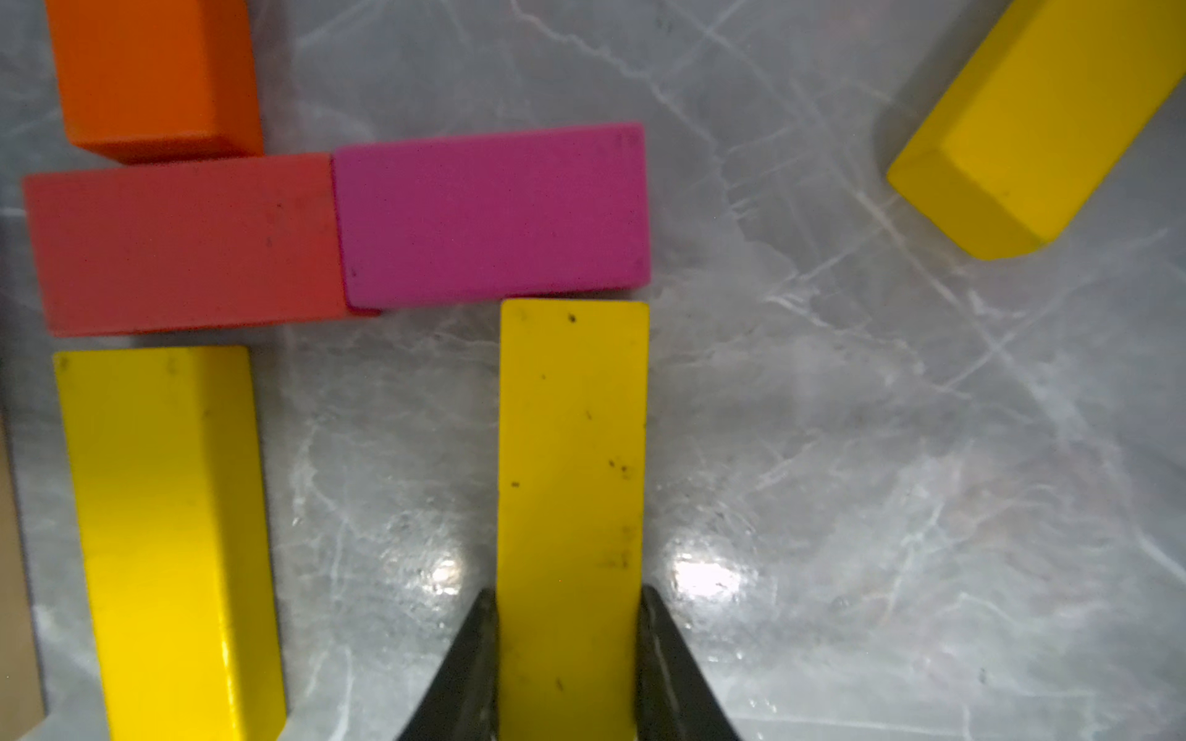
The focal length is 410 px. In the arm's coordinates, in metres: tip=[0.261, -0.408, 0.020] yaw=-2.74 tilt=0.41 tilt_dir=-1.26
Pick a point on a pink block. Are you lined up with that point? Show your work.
Pink block: pixel (492, 217)
Spot straight below the gripper: (573, 607)
Error right in the picture ≈ -0.016 m
Error up in the picture ≈ 0.080 m
Picture right, in the arm's axes = (cos(yaw), sin(yaw)) = (cos(-2.74), sin(-2.74)) = (-0.920, -0.391)
Picture up, in the arm's axes = (-sin(yaw), cos(yaw)) = (0.391, -0.920)
Move = error right × picture right + error up × picture up = -0.016 × (-0.920, -0.391) + 0.080 × (0.391, -0.920) = (0.046, -0.067) m
Goal = tip + move = (0.261, -0.408) + (0.046, -0.067) = (0.307, -0.475) m
Length of the move = √(0.046² + (-0.067)²) = 0.081 m
Lined up (within 0.02 m)? 0.081 ≥ 0.02, so no
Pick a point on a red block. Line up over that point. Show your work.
Red block: pixel (187, 245)
Spot straight below the gripper: (573, 607)
Error right in the picture ≈ -0.075 m
Error up in the picture ≈ 0.075 m
Picture right, in the arm's axes = (cos(yaw), sin(yaw)) = (cos(-2.74), sin(-2.74)) = (-0.920, -0.391)
Picture up, in the arm's axes = (-sin(yaw), cos(yaw)) = (0.391, -0.920)
Move = error right × picture right + error up × picture up = -0.075 × (-0.920, -0.391) + 0.075 × (0.391, -0.920) = (0.098, -0.040) m
Goal = tip + move = (0.261, -0.408) + (0.098, -0.040) = (0.359, -0.448) m
Length of the move = √(0.098² + (-0.040)²) = 0.106 m
Lined up before moving (within 0.02 m)? 0.106 ≥ 0.02, so no
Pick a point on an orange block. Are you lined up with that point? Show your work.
Orange block: pixel (154, 60)
Spot straight below the gripper: (573, 607)
Error right in the picture ≈ -0.078 m
Error up in the picture ≈ 0.107 m
Picture right, in the arm's axes = (cos(yaw), sin(yaw)) = (cos(-2.74), sin(-2.74)) = (-0.920, -0.391)
Picture up, in the arm's axes = (-sin(yaw), cos(yaw)) = (0.391, -0.920)
Move = error right × picture right + error up × picture up = -0.078 × (-0.920, -0.391) + 0.107 × (0.391, -0.920) = (0.114, -0.068) m
Goal = tip + move = (0.261, -0.408) + (0.114, -0.068) = (0.375, -0.476) m
Length of the move = √(0.114² + (-0.068)²) = 0.133 m
Lined up (within 0.02 m)? 0.133 ≥ 0.02, so no
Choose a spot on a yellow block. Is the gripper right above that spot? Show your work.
Yellow block: pixel (158, 410)
Spot straight below the gripper: (573, 607)
Error right in the picture ≈ -0.084 m
Error up in the picture ≈ 0.044 m
Picture right, in the arm's axes = (cos(yaw), sin(yaw)) = (cos(-2.74), sin(-2.74)) = (-0.920, -0.391)
Picture up, in the arm's axes = (-sin(yaw), cos(yaw)) = (0.391, -0.920)
Move = error right × picture right + error up × picture up = -0.084 × (-0.920, -0.391) + 0.044 × (0.391, -0.920) = (0.094, -0.008) m
Goal = tip + move = (0.261, -0.408) + (0.094, -0.008) = (0.355, -0.416) m
Length of the move = √(0.094² + (-0.008)²) = 0.094 m
Lined up (within 0.02 m)? 0.094 ≥ 0.02, so no
